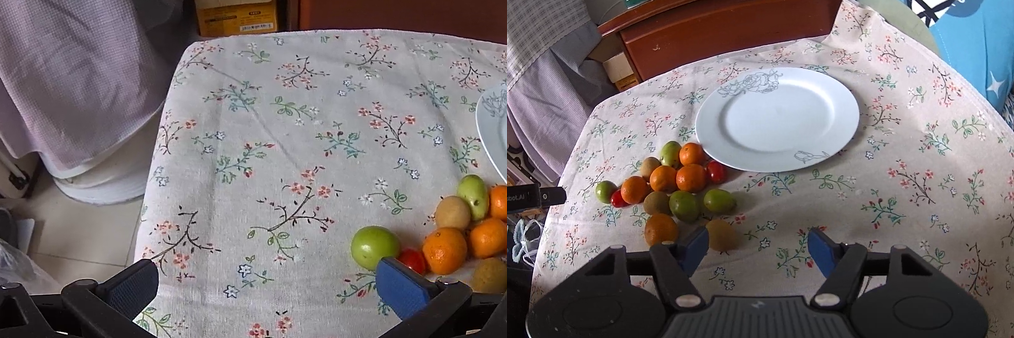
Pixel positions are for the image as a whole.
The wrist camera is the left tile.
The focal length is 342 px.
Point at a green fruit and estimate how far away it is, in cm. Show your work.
Location: (373, 247)
Endpoints: (352, 258), (393, 233)
Size in the image = √((393 − 352)² + (258 − 233)²) = 48 px
Actual size ≈ 3.0 cm
Distance = focal length × actual size / size in the image = 342 × 3.0 / 48 = 21.4 cm
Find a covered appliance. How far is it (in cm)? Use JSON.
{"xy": [53, 46], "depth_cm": 37.9}
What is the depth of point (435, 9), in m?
0.342
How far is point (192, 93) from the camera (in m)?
0.318
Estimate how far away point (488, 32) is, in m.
0.357
